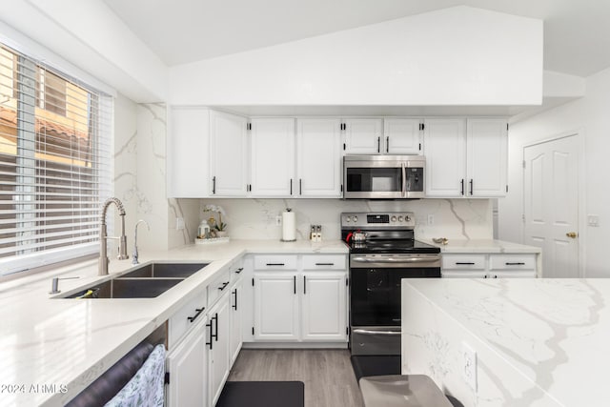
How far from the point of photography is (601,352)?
638 millimetres

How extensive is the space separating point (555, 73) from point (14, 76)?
4486mm

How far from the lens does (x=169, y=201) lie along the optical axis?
256 centimetres

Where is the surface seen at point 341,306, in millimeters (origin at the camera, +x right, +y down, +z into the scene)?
(315, 883, 2564)

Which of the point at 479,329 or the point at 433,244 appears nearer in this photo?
the point at 479,329

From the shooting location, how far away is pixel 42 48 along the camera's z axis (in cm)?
157

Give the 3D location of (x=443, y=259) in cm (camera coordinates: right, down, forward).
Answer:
(120, 49, 259)

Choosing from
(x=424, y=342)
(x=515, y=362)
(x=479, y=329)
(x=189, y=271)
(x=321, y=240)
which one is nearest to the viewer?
(x=515, y=362)

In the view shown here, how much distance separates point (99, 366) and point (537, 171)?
4.65m

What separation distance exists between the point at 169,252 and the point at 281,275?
0.94 m

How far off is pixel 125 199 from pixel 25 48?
113cm

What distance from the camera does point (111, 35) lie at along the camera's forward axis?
5.81 ft

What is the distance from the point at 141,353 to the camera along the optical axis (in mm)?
1030

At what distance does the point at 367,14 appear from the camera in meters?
2.34

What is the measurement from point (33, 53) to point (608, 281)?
2.89 metres

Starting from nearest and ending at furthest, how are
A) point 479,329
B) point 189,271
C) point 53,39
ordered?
point 479,329 < point 53,39 < point 189,271

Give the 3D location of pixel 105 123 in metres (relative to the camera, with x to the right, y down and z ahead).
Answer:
(-1.44, -0.58, 2.15)

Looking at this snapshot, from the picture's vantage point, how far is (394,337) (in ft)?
8.02

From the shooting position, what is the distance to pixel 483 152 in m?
2.83

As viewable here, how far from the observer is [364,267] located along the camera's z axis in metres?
2.49

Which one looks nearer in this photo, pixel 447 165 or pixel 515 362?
pixel 515 362

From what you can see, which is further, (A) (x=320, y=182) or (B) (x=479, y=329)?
(A) (x=320, y=182)

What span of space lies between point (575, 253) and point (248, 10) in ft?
13.1
